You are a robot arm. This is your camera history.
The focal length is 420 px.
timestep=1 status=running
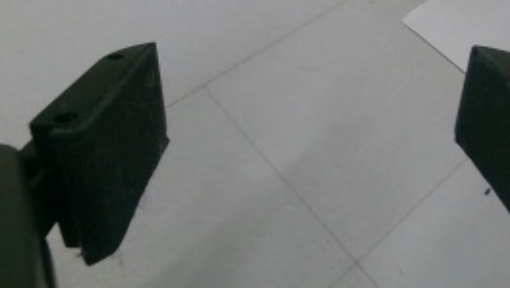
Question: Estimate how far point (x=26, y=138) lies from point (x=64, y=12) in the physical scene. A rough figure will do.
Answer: ~3 in

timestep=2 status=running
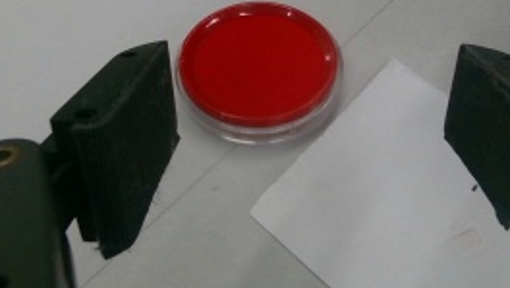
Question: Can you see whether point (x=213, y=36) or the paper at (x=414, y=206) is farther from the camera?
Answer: point (x=213, y=36)

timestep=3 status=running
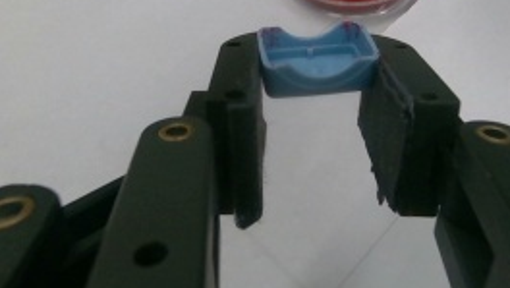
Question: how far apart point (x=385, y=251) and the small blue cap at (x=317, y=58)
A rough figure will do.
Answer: I'd say 4 in.

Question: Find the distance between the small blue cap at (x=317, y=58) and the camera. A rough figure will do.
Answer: 3 in.

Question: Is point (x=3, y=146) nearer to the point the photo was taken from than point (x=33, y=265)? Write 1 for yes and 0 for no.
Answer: 0

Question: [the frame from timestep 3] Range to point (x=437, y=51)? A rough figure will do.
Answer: I'd estimate 8 in.

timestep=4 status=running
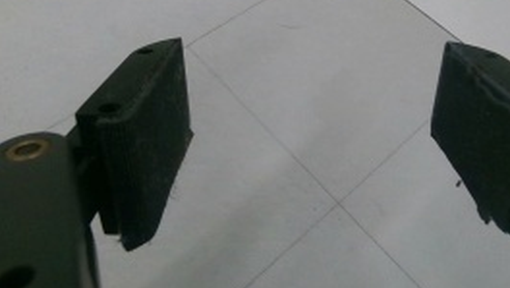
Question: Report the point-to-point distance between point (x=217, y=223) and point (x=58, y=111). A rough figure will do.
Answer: Around 3 in.

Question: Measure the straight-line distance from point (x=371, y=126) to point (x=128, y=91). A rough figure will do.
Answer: I get 4 in.

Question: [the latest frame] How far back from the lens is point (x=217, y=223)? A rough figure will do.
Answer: Depth: 6 in.

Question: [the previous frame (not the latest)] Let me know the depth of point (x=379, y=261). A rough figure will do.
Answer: Depth: 6 in.

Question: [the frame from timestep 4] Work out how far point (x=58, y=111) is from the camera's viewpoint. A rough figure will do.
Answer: Estimated at 7 in.

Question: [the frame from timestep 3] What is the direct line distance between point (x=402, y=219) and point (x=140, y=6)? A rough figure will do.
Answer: Close to 8 in.

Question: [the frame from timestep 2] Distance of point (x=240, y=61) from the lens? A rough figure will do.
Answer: It's roughly 8 in from the lens.

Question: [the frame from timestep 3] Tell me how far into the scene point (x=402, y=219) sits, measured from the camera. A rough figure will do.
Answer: I'd estimate 7 in.

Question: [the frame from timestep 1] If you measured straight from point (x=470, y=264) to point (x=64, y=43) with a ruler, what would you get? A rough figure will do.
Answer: About 7 in, straight-line.

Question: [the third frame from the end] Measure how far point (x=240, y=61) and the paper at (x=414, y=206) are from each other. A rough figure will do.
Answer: Close to 4 in.

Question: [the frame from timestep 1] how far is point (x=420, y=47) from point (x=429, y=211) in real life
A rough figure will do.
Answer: roughly 3 in

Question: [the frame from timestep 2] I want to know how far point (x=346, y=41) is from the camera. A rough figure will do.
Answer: Depth: 9 in.

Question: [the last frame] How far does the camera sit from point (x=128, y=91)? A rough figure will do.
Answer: 3 in.

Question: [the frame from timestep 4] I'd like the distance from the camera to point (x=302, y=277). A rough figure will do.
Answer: The depth is 5 in.

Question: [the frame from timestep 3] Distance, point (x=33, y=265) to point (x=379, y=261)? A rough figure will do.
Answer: About 5 in.

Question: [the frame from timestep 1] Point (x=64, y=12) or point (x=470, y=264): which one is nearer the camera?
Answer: Point (x=470, y=264), by the look of it.

